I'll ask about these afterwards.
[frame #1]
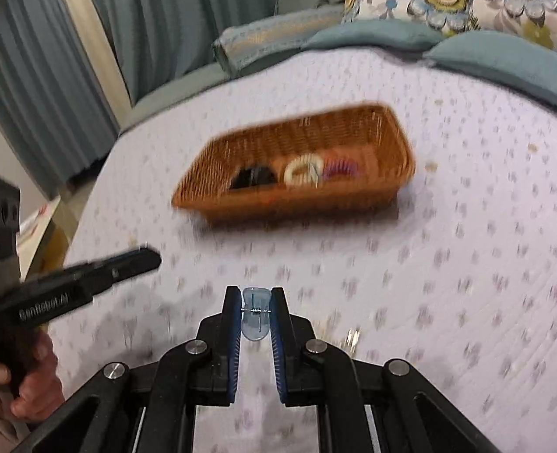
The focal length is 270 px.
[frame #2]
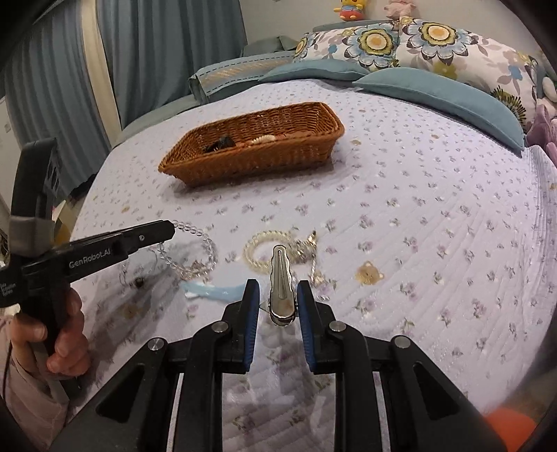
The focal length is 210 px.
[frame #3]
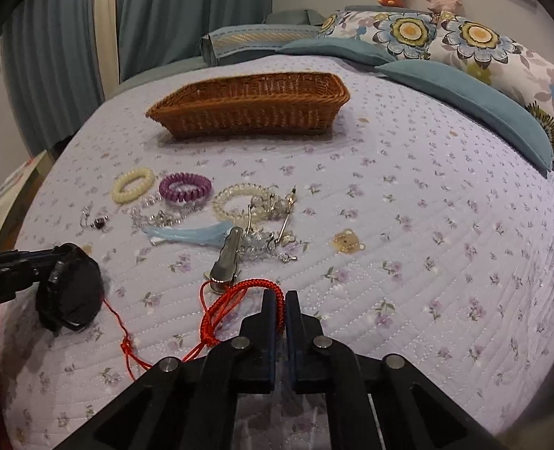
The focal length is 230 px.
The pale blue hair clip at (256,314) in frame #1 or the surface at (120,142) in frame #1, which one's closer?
pale blue hair clip at (256,314) in frame #1
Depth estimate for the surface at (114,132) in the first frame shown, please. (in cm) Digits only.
190.6
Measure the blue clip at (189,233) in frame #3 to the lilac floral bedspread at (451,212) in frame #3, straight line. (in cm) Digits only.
23.8
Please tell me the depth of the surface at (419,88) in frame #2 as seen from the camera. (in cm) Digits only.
44.6
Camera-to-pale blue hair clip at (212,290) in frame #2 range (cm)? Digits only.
18.0
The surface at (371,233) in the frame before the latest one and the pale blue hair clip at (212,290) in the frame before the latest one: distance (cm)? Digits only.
16.0
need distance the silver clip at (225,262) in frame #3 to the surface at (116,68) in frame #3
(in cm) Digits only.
232.0
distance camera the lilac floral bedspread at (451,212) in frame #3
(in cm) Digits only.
18.1
